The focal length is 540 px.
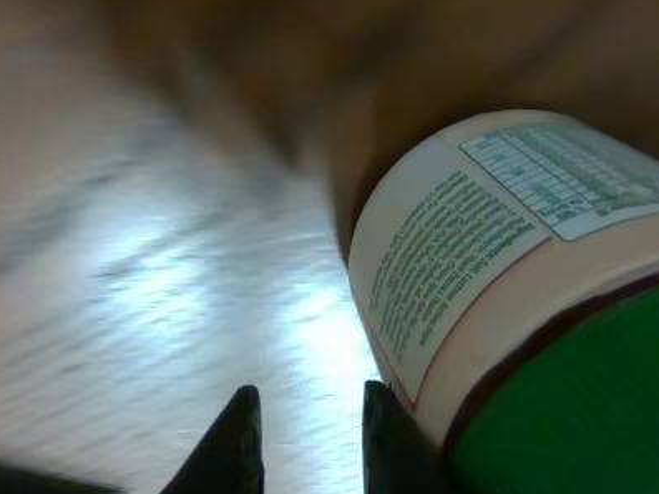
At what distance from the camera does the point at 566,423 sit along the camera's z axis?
2.59 inches

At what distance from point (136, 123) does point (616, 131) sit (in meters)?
0.106

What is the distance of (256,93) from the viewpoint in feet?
0.346

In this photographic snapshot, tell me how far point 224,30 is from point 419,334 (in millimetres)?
65

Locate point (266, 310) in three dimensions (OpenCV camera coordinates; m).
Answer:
(-0.016, 0.016, 0.133)

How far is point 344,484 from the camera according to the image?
17.4cm

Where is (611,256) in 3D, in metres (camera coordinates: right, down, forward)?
(0.039, 0.001, 0.076)

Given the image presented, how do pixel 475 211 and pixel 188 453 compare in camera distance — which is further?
pixel 188 453

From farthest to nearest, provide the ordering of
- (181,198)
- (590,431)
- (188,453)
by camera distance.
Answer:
(188,453), (181,198), (590,431)

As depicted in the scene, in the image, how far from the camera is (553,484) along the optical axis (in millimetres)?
63

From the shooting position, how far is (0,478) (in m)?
0.146

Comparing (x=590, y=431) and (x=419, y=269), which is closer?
(x=590, y=431)

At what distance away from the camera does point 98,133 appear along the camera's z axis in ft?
0.340

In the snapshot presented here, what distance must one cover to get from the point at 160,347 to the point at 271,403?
36 mm

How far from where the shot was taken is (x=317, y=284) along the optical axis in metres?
0.132

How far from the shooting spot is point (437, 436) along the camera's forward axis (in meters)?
0.079

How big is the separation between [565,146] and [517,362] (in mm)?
47

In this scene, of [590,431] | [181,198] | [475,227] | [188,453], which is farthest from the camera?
[188,453]

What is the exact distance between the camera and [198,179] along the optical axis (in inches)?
4.43

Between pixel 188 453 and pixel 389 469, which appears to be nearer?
pixel 389 469

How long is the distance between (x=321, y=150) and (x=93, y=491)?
12.1 centimetres

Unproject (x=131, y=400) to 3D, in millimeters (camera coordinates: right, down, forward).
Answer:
(-52, 40, 140)

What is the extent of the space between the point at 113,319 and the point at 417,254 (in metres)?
0.075
